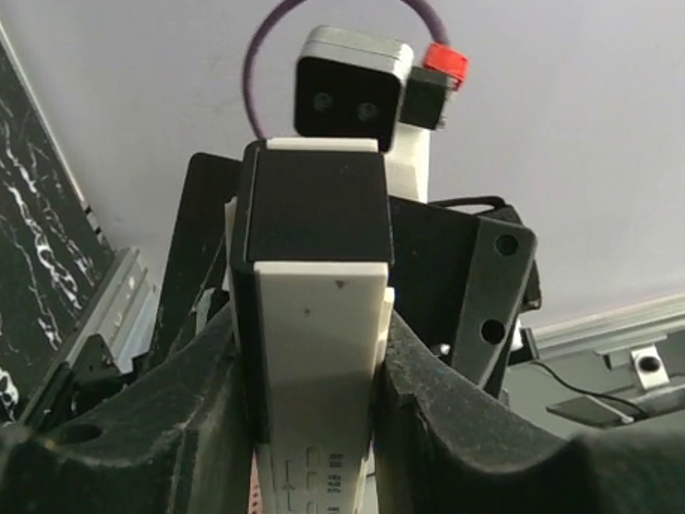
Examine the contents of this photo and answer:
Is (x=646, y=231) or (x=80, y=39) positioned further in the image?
(x=646, y=231)

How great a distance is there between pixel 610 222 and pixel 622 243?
0.130 ft

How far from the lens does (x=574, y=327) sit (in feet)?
3.033

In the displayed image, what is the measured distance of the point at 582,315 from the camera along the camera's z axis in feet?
3.082

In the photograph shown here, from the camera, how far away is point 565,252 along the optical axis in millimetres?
886

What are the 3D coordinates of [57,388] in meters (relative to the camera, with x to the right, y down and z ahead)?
(-0.263, 0.121, 0.594)

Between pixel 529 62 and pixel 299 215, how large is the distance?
0.734 m

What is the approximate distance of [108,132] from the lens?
77.7cm

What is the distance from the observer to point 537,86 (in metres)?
0.771

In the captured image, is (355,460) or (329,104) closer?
(355,460)

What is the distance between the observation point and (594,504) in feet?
0.108

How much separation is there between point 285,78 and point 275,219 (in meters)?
0.693

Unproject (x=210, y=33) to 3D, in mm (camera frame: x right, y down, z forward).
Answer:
(-151, -256, 728)

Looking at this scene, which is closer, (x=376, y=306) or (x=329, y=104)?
(x=376, y=306)

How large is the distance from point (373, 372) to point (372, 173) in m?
0.032

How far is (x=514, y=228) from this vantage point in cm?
23.4

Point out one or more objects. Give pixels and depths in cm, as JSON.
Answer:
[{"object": "slim white plastic remote control", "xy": [318, 343], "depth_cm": 10.0}]

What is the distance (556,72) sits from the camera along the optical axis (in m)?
0.764
